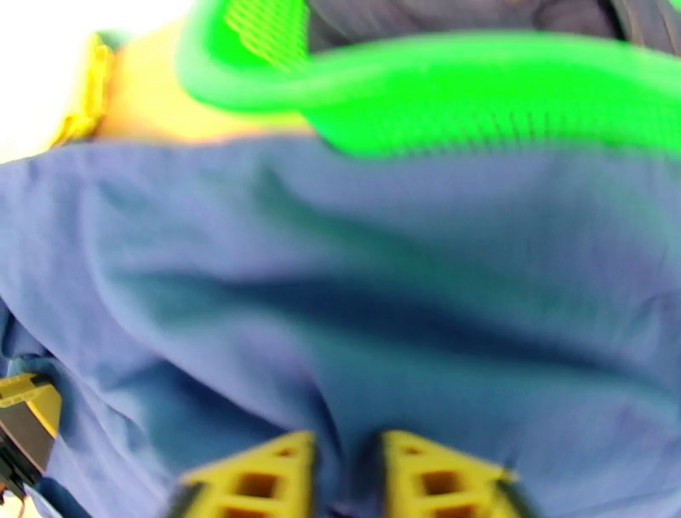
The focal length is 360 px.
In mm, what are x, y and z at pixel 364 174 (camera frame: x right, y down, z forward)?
(6, -41, 154)

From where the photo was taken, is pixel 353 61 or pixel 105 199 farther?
pixel 105 199

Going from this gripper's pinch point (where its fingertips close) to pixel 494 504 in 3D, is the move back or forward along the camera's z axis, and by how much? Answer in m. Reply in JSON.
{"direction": "back", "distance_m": 0.036}

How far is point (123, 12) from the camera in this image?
27.9 cm

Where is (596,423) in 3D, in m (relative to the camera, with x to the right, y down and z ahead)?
(0.088, 0.055, 0.094)

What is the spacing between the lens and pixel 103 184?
0.600 feet

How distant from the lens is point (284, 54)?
0.15 meters

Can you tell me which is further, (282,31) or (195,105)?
(195,105)

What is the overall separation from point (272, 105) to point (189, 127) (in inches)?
6.67

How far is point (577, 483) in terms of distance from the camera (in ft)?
0.29

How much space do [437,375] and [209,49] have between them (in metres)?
0.14

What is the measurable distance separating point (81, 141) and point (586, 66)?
386 mm

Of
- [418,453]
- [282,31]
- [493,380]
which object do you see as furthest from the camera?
[282,31]

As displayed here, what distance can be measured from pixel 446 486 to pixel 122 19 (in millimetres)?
538

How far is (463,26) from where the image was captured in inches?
5.63

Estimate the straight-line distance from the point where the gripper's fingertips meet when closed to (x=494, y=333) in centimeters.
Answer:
6.0

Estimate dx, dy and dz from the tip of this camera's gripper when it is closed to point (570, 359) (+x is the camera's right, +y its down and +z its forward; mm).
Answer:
(77, -16, 17)

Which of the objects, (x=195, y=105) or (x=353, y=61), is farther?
(x=195, y=105)

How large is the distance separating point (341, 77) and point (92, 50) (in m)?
0.41

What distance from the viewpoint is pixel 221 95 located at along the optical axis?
9.0cm

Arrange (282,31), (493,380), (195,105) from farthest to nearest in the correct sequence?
(195,105) → (282,31) → (493,380)

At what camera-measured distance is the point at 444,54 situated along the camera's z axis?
0.07 meters

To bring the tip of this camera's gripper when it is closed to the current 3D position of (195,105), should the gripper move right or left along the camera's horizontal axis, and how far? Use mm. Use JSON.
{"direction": "left", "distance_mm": 115}

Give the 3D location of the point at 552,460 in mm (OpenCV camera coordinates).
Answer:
(71, 67, 95)

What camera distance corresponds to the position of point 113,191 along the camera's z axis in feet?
0.59

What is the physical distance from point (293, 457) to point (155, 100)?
291 millimetres

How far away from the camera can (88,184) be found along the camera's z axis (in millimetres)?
182
